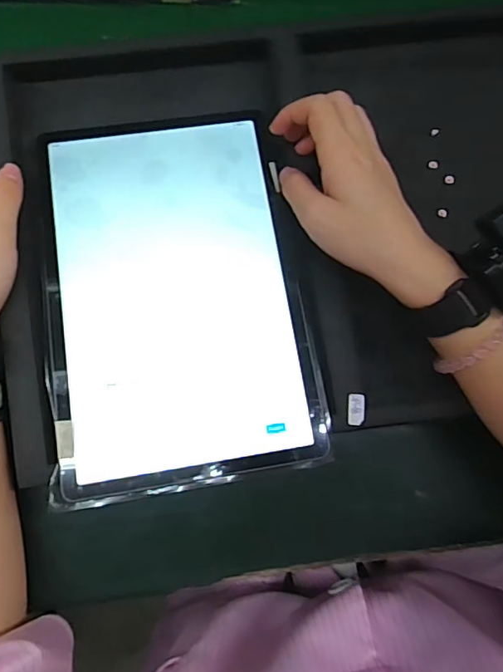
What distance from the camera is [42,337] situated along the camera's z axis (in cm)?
33.0

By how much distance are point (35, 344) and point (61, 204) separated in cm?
9.9

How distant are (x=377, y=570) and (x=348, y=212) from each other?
1.100 ft

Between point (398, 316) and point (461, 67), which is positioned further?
point (461, 67)

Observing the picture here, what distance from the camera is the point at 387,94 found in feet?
1.267

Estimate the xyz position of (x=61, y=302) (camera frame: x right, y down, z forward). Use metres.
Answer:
(-0.126, -0.022, 0.337)

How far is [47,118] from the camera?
1.203ft

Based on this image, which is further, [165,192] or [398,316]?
[165,192]

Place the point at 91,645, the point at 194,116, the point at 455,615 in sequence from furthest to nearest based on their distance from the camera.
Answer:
the point at 91,645 → the point at 194,116 → the point at 455,615

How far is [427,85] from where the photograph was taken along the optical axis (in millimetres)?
385

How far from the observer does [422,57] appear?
38.0 centimetres

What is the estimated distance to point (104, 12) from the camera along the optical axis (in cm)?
39.6

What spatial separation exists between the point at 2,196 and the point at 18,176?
20 mm

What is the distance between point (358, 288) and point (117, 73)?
235 millimetres

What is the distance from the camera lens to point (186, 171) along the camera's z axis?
1.188 ft

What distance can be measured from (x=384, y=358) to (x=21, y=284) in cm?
24.2

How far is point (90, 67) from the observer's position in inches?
14.41

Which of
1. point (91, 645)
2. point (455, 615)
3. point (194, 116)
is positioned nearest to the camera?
point (455, 615)

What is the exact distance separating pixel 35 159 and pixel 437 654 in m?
0.403

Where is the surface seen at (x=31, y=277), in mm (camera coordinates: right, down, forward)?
(-144, -38, 336)

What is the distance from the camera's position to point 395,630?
31.1 cm

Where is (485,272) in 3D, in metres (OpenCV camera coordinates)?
(0.127, -0.035, 0.276)
